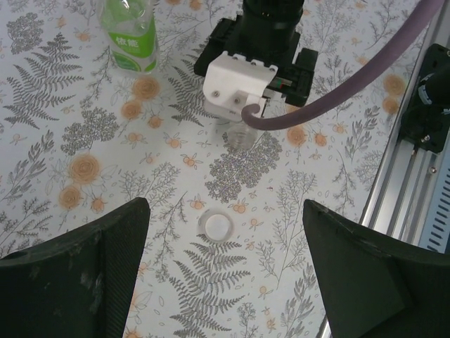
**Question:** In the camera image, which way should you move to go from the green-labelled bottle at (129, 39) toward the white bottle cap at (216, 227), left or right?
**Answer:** right

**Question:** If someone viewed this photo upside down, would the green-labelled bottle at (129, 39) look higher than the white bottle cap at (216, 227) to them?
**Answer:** no

